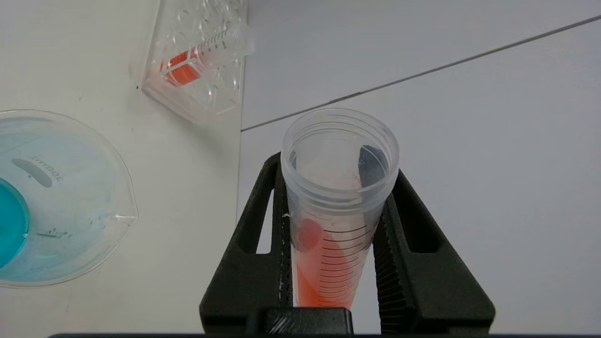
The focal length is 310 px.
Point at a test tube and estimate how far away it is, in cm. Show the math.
Position in the image: (228, 46)
Edge pixels: (166, 78), (250, 34)
Size in the image = sqrt((250 - 166)^2 + (78 - 34)^2) = 95 px
Real size ≈ 10.0 cm
Distance from the camera = focal length * real size / size in the image = 310 * 10.0 / 95 = 32.6 cm
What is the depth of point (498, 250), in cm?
28.1
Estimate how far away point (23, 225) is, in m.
0.205
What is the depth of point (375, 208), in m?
0.094
